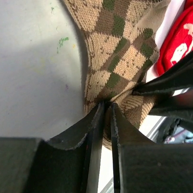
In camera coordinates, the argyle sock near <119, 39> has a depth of 13 cm.
